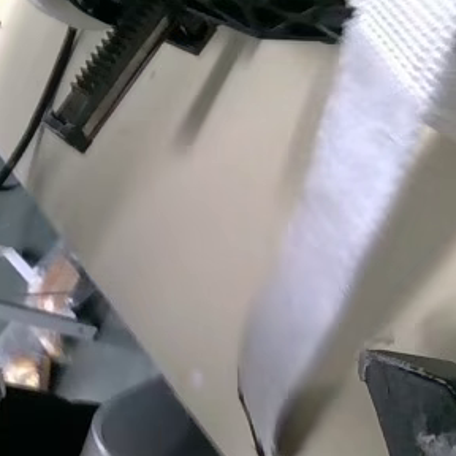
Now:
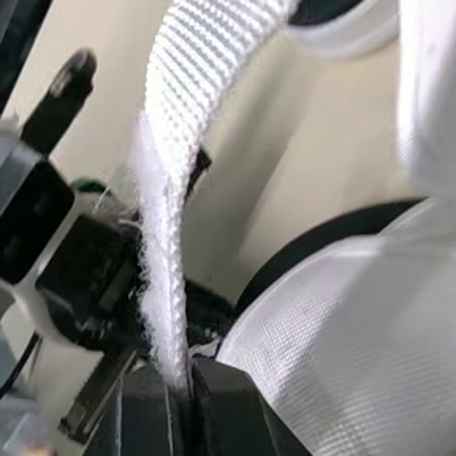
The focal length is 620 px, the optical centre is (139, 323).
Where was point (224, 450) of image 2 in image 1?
on the gripper
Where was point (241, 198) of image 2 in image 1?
out of view
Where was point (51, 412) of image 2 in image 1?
[43, 201]
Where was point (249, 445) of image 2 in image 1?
on the gripper
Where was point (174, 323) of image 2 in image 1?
moved
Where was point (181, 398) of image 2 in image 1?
on the gripper
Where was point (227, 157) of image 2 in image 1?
out of view
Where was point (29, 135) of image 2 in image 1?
out of view
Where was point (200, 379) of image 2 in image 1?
on the gripper
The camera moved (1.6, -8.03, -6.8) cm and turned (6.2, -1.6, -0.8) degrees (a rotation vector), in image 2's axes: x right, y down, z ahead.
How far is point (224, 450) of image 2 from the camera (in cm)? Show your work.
In image 1: it moves with the camera, so can't triangulate
Estimated depth ~ 7.0 cm
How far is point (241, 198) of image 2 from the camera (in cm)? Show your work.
In image 1: out of view, so can't triangulate
Estimated depth ~ 28.4 cm
